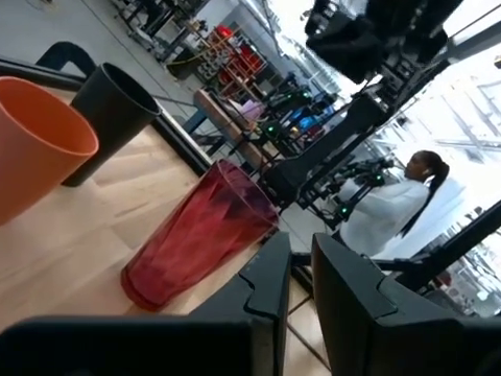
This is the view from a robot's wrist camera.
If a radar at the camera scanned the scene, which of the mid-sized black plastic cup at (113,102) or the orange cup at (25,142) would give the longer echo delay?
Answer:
the mid-sized black plastic cup
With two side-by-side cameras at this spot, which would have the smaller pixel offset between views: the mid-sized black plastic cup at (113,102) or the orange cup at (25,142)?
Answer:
the mid-sized black plastic cup
